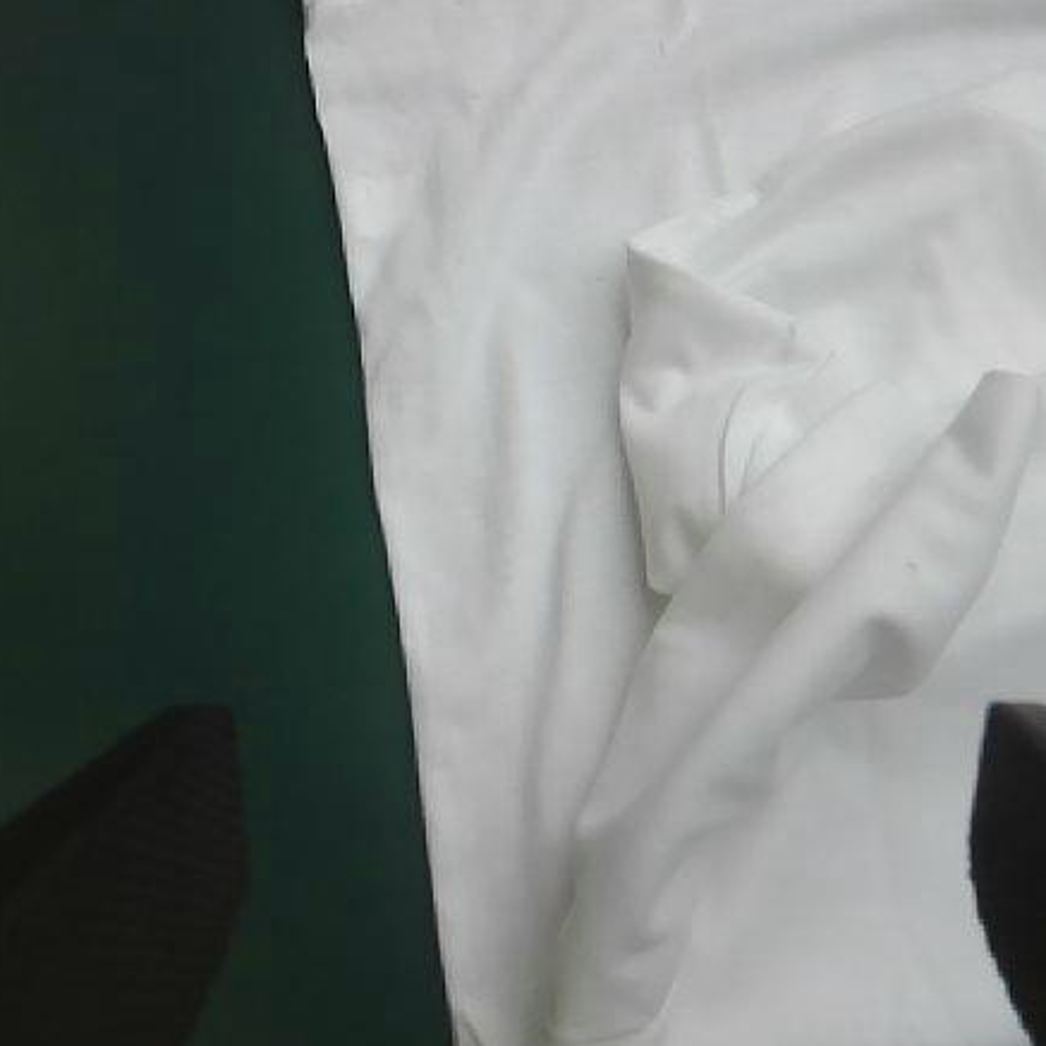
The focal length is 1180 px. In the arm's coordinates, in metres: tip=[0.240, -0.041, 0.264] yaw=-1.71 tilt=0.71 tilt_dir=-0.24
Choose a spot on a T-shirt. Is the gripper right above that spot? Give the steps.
T-shirt: at (855, 439)
Where the gripper would land: (557, 849)
Offset right in the image ≈ 0.080 m
Offset up in the image ≈ 0.103 m
Image right, in the arm's axes = (cos(yaw), sin(yaw)) = (cos(-1.71), sin(-1.71)) = (-0.139, -0.990)
Image up, in the arm's axes = (-sin(yaw), cos(yaw)) = (0.990, -0.139)
Move = offset right × image right + offset up × image up = 0.080 × (-0.139, -0.990) + 0.103 × (0.990, -0.139) = (0.091, -0.094) m
Target = tip + move = (0.240, -0.041) + (0.091, -0.094) = (0.331, -0.135) m
Length of the move = √(0.091² + (-0.094)²) = 0.131 m
Lined up (within 0.02 m)? 0.131 ≥ 0.02, so no
